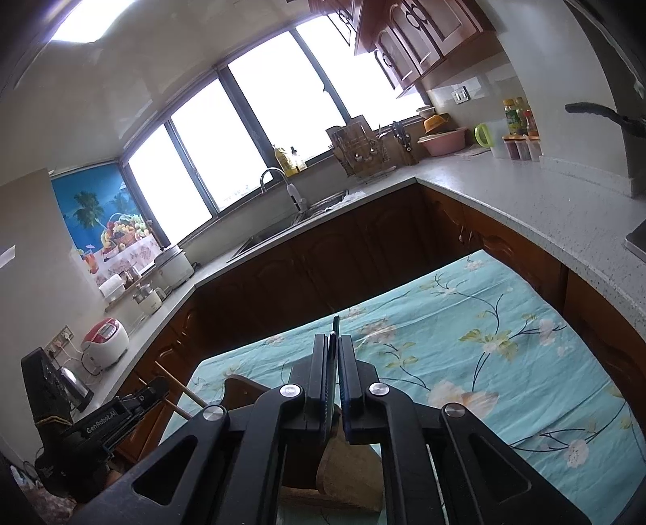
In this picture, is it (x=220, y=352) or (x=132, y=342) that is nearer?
(x=132, y=342)

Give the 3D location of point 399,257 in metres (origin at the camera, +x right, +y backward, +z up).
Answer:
(0.372, -1.270, 0.105)

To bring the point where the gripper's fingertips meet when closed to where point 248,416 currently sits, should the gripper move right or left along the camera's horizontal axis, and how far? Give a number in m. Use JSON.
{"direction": "left", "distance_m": 0.027}

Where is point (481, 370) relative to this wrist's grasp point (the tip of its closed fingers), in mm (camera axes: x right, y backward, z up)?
(191, -123, -81)

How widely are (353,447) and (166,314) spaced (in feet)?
4.466

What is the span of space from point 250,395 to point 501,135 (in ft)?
3.663

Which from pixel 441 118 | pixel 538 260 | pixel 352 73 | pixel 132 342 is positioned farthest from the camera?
pixel 352 73

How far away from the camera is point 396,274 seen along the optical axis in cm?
132.0

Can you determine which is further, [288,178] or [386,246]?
[288,178]

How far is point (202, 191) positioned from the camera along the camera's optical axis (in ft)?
6.012

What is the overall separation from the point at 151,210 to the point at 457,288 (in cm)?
253.7

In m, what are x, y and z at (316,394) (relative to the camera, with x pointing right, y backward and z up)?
(-0.004, -0.079, -0.040)

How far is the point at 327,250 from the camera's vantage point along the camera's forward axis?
1.271 meters

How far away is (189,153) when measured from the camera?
1700mm

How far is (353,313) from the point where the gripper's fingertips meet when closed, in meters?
0.364

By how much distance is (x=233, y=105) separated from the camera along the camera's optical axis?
4.951 feet

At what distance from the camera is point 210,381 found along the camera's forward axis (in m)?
0.507

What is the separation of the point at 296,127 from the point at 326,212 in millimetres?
916

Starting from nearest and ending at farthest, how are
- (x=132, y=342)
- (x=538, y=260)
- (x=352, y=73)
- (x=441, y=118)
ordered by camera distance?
1. (x=538, y=260)
2. (x=132, y=342)
3. (x=441, y=118)
4. (x=352, y=73)

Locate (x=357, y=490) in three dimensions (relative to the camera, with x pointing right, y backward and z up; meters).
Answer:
(0.024, -0.145, -0.173)

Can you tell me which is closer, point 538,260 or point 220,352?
point 538,260

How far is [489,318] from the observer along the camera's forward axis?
30.9 cm

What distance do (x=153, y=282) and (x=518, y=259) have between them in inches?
82.60

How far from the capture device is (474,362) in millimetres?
269

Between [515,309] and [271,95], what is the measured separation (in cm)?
199.3

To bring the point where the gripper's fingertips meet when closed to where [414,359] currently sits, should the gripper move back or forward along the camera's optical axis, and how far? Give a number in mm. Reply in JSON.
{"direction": "forward", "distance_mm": 199}

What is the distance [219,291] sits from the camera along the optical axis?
4.631ft
